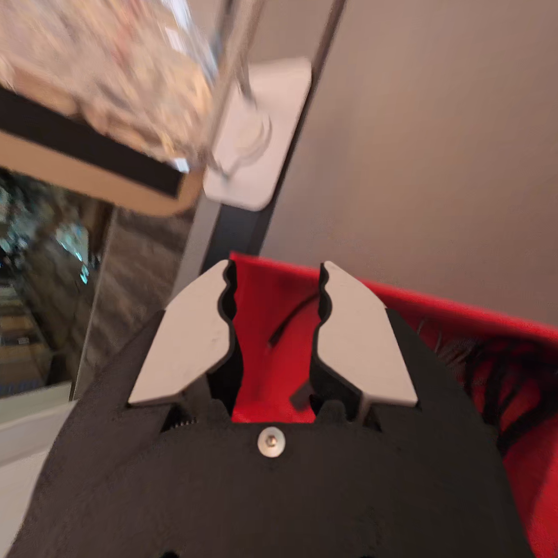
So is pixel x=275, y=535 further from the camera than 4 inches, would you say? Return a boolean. false
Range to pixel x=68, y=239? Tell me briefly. Looks like 101 inches.
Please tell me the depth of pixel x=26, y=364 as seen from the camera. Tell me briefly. About 97 inches from the camera.
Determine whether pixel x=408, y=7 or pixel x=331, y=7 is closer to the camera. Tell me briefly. The nearer one is pixel x=408, y=7.
